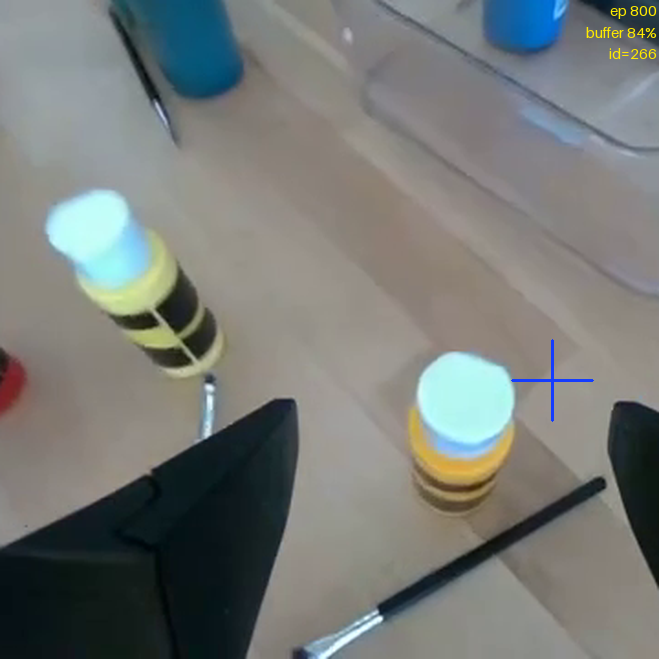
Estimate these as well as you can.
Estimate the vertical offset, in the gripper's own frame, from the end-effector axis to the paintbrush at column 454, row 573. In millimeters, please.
For the arm to point straight at the paintbrush at column 454, row 573, its up/down shift in the gripper's own frame is 115 mm down.
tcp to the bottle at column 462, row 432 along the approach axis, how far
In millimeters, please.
The forward distance from the fingertips along the approach axis to the bottle at column 462, row 432 is 42 mm.
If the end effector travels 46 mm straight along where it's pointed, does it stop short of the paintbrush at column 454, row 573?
yes
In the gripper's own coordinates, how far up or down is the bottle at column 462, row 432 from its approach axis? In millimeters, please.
In the wrist view, the vertical jog that puts the tool tip in line with the bottle at column 462, row 432 is 27 mm down.
